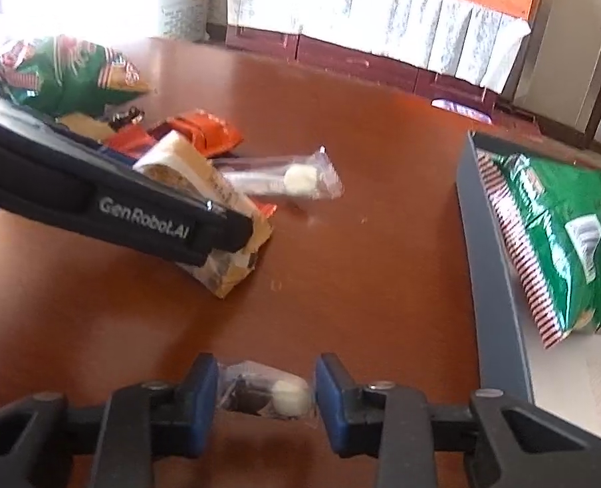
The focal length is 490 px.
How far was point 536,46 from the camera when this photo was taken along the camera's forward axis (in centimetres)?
189.6

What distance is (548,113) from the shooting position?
6.688 feet

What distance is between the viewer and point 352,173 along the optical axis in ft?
1.153

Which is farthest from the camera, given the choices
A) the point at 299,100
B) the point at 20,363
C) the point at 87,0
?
the point at 87,0

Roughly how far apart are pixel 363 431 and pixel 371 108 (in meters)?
0.418

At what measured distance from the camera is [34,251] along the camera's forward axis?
0.229 metres

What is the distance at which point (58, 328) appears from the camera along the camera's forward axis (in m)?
0.192

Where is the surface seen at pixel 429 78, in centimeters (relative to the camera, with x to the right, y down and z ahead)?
(50.7, -63.8, 180.1)

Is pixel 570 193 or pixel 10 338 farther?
pixel 570 193

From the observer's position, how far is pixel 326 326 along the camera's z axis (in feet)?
0.742

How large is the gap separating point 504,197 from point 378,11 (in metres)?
1.697

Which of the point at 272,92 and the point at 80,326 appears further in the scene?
the point at 272,92

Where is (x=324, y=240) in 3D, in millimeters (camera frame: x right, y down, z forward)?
(14, -2, 281)

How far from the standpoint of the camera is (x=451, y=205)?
1.113ft

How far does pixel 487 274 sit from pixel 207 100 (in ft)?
0.980

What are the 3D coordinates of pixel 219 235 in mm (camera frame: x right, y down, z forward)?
(-27, -3, 161)

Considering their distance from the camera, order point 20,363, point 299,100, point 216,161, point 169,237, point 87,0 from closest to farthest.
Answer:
point 169,237
point 20,363
point 216,161
point 299,100
point 87,0

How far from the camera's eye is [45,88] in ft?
0.987

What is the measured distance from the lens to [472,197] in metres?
0.294

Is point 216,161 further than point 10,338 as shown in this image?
Yes

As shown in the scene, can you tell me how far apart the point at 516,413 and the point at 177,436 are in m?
0.062

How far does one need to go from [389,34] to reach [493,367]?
1.788 metres

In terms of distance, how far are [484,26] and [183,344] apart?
177.1 cm
